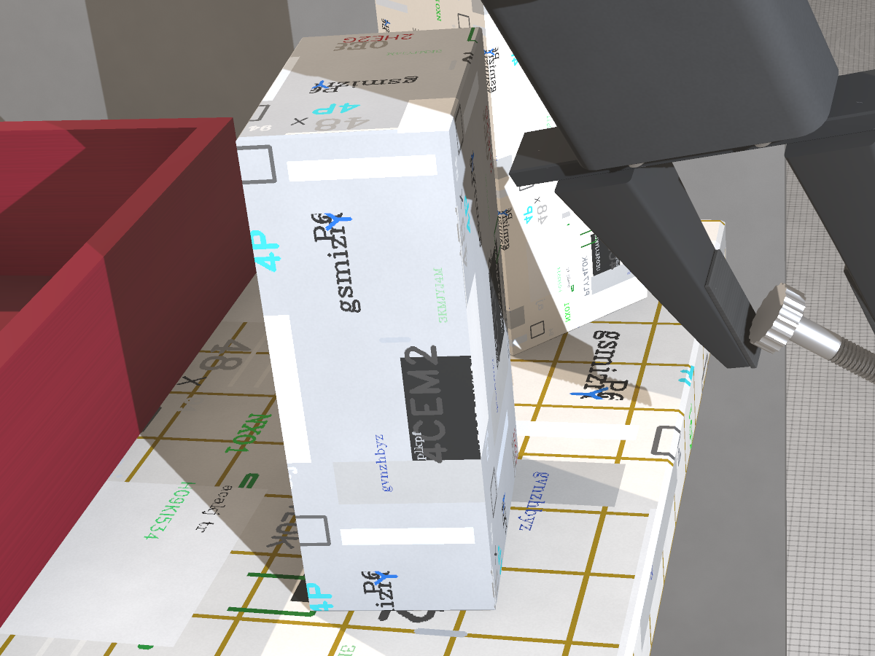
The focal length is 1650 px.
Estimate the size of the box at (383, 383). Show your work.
True size ≈ 18.2 cm
Endpoints: (354, 34), (403, 610)
Size in pixels = √((403 - 354)² + (610 - 34)²) = 578 px
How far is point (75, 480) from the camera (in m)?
0.58
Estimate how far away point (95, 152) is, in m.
0.73
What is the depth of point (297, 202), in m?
0.45
